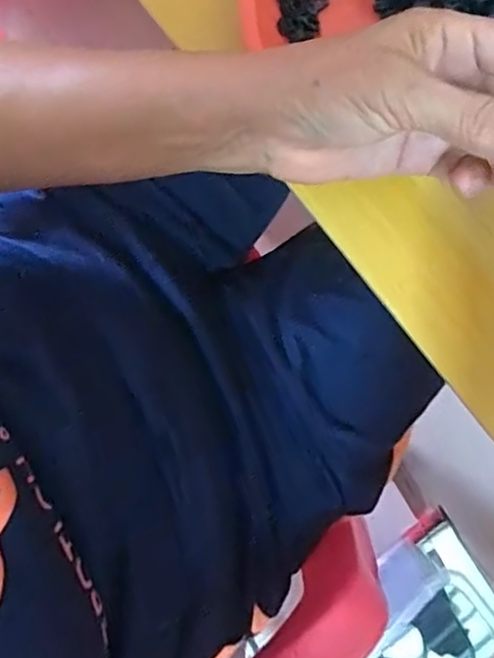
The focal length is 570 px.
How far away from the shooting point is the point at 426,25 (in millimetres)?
199

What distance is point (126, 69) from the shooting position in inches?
9.42

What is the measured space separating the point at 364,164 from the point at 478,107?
64 mm

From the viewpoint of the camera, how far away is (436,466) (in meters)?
0.826

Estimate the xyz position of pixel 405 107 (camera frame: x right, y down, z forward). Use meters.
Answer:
(0.059, -0.084, 0.194)

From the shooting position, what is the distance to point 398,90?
19.1 cm

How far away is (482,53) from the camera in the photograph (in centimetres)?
19.9

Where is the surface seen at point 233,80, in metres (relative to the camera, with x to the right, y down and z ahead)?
(-0.006, -0.106, 0.219)

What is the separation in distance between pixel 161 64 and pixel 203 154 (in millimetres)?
45

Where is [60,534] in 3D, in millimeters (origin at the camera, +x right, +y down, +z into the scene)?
(-75, 72, 276)

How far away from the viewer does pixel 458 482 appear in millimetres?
807

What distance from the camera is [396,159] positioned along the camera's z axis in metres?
0.249

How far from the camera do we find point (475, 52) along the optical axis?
0.656ft

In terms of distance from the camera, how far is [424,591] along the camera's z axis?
1.709 feet
